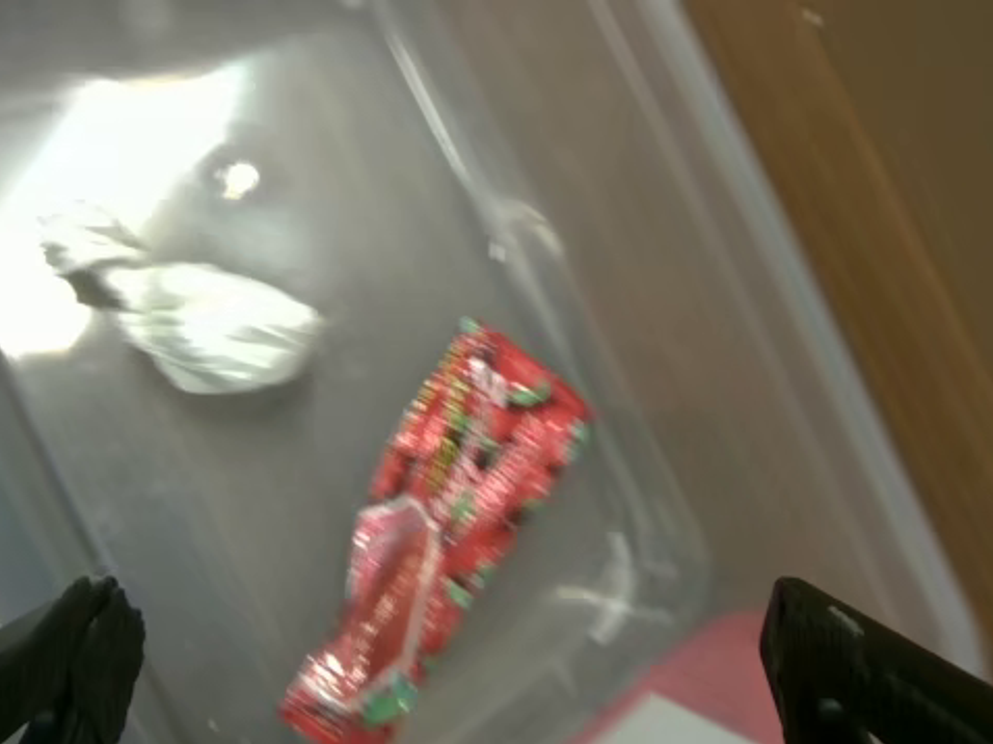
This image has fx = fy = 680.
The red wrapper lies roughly 13.3 cm from the fingertips.
